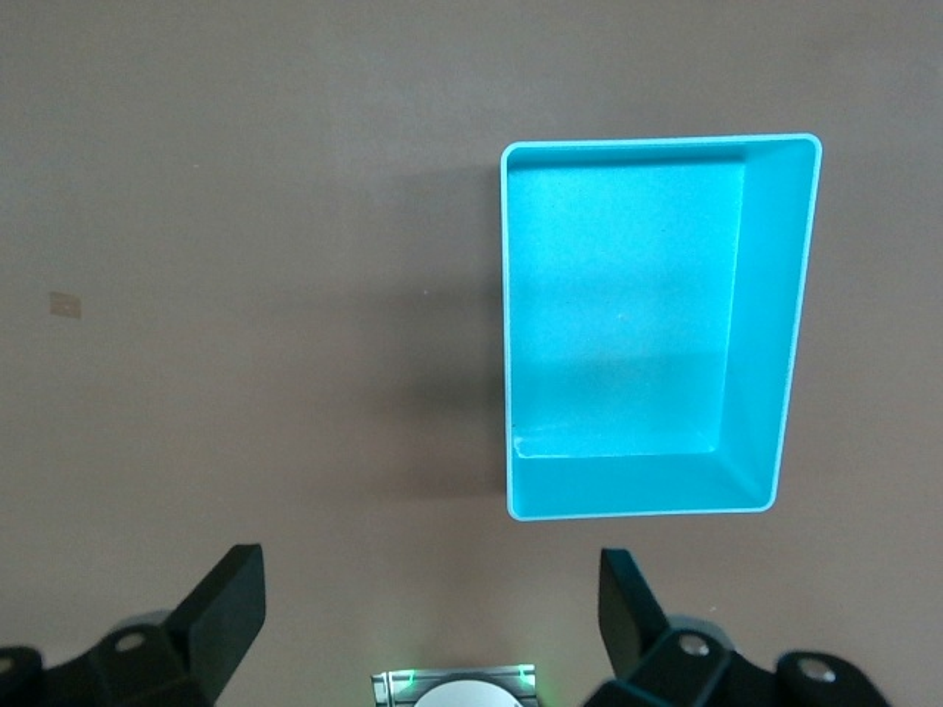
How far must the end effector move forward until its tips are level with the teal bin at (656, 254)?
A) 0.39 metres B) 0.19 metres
A) 0.39 metres
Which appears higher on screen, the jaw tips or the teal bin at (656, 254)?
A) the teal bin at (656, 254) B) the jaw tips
A) the teal bin at (656, 254)
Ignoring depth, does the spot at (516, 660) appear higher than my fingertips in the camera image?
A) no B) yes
A) no
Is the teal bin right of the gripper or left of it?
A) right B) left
A) right
